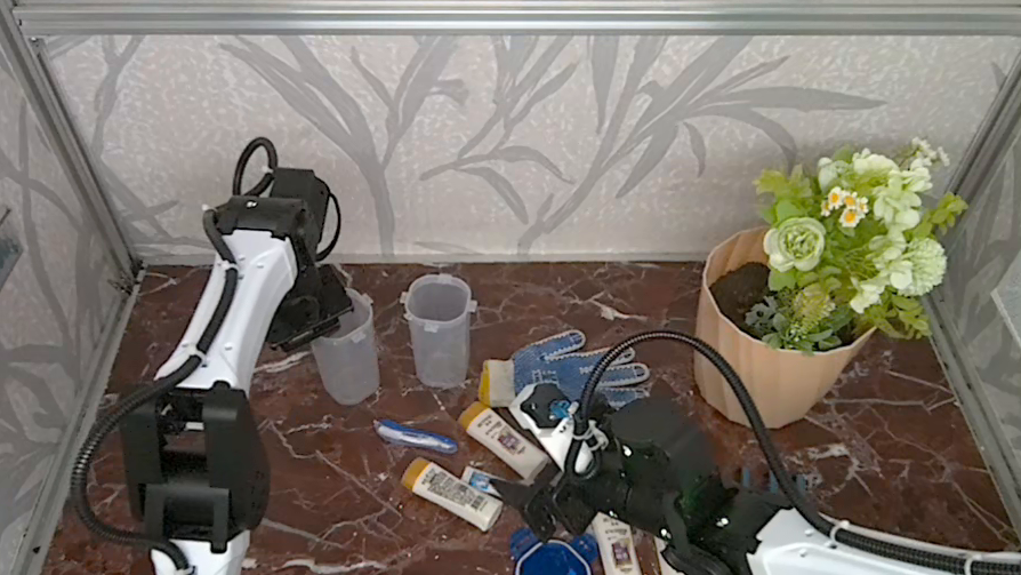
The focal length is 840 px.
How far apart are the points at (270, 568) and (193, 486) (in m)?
0.328
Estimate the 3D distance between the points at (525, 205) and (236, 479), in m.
0.691
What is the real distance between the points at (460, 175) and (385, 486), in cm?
44.0
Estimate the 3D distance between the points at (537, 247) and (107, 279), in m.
0.639
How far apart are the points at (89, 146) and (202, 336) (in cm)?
60.5
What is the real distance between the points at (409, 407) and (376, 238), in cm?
30.4
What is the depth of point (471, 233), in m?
1.242
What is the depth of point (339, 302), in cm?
93.5
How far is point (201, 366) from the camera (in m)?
0.639
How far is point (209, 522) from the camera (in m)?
0.646
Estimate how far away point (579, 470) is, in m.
0.742
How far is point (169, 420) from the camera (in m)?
0.653
